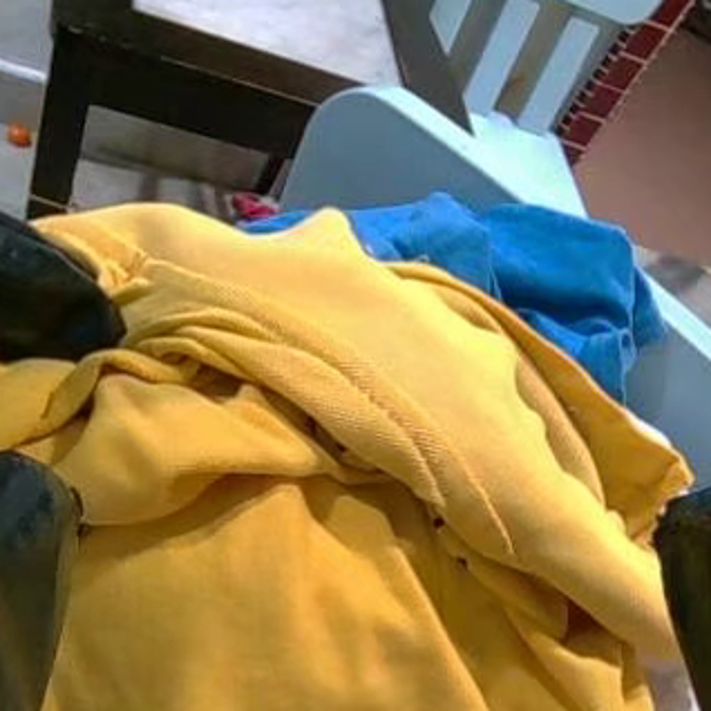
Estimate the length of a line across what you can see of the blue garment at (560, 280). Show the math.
Actual size ≈ 12.4 cm
Endpoints: (424, 201), (658, 337)
Apparent size = √((658 - 424)² + (337 - 201)²) = 271 px
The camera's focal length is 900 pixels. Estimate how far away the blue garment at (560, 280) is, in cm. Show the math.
Depth = focal length × actual size / apparent size = 900 × 12.4 / 271 = 41.2 cm
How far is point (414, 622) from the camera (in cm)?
22.1
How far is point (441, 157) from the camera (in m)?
0.442
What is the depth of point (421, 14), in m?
1.011
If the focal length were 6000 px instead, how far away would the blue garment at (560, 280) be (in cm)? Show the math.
Depth = focal length × actual size / apparent size = 6000 × 12.4 / 271 = 274.5 cm
